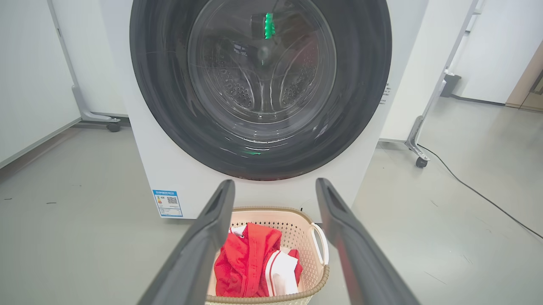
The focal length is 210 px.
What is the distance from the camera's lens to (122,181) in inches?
26.96

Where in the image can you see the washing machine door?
[261, 84]

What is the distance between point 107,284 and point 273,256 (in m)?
0.368

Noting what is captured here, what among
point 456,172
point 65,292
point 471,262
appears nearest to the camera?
point 65,292

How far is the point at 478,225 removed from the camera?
748 mm

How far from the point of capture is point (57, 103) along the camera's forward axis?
2.814ft

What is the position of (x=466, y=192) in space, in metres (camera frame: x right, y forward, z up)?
(0.883, 0.903, -0.210)

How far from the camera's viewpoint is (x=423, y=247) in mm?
655

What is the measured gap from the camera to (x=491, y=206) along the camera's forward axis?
84.1cm

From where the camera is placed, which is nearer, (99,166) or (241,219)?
(241,219)

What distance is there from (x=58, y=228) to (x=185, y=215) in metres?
0.320

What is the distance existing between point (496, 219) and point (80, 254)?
4.568 feet

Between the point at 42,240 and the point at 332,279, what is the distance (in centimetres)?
72.9

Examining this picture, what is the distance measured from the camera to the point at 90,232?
51.6 cm

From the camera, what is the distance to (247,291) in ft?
1.296

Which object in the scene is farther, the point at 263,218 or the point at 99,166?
the point at 99,166

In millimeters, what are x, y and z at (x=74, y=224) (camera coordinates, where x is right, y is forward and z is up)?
(-523, 526, -208)

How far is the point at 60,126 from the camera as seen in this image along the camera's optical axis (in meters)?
0.890
